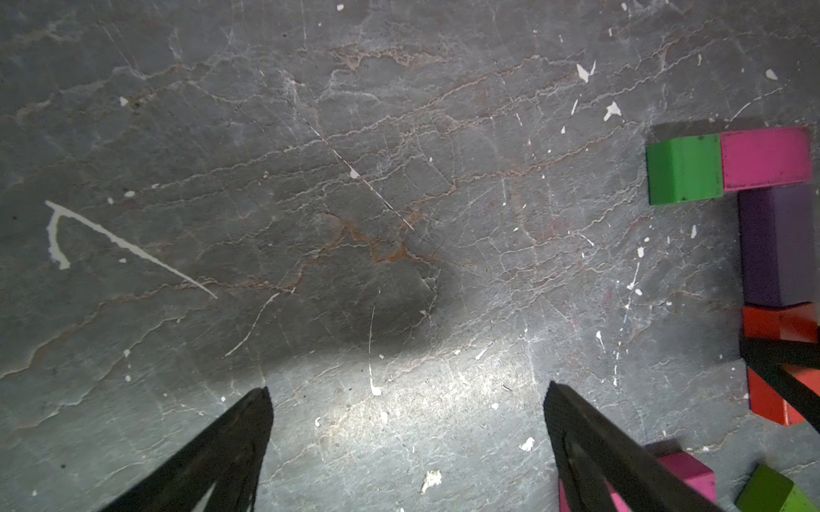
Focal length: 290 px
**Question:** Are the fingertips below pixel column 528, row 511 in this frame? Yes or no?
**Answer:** no

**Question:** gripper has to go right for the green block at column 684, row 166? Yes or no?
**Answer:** yes

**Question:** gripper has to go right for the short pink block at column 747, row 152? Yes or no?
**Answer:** yes

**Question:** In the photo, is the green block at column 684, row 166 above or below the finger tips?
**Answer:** above

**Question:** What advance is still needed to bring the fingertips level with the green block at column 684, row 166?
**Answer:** 8.1 centimeters

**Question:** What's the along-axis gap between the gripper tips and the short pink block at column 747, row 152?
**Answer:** 9.1 centimeters

